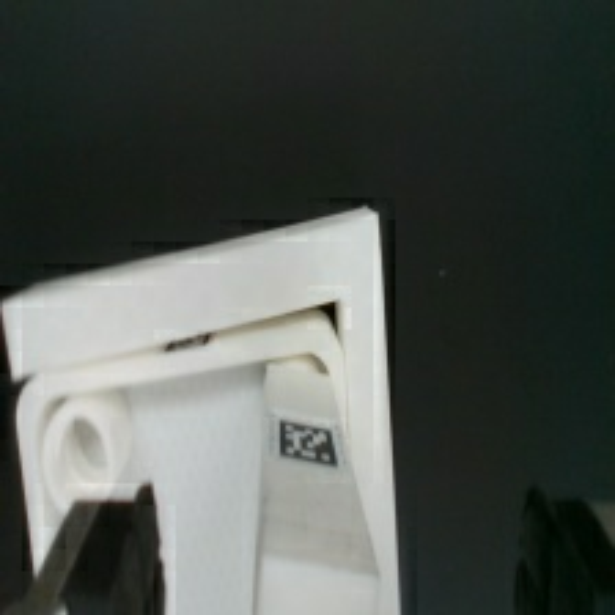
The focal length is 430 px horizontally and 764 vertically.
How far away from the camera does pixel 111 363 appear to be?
0.202 meters

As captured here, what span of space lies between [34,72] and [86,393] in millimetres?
92

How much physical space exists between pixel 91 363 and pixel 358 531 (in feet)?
0.451

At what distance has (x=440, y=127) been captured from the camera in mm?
230

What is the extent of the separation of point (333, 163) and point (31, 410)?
6.22 inches

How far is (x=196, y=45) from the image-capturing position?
21.6 centimetres

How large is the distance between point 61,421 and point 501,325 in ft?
0.747

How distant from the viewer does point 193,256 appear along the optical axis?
0.203 m

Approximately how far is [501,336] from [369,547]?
15.0 cm

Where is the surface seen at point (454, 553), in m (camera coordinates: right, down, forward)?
(0.083, 0.082, 0.255)

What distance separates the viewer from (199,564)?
0.786ft

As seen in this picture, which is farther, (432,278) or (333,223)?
(432,278)

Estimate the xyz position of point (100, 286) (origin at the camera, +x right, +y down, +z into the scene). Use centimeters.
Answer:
(-9.7, -0.4, 19.8)

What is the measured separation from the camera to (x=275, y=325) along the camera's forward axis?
0.679 ft

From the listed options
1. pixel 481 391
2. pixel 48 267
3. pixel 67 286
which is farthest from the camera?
pixel 481 391

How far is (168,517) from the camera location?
0.235 meters

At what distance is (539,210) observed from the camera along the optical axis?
238 mm

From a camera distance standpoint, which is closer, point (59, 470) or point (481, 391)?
point (59, 470)

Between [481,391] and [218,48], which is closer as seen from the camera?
[218,48]

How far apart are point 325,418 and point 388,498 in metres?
0.060

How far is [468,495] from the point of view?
0.825 ft

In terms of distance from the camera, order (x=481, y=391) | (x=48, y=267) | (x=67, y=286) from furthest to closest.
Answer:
(x=481, y=391) → (x=48, y=267) → (x=67, y=286)

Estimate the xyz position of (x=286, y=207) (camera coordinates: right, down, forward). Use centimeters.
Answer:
(-1.3, -2.8, 22.7)
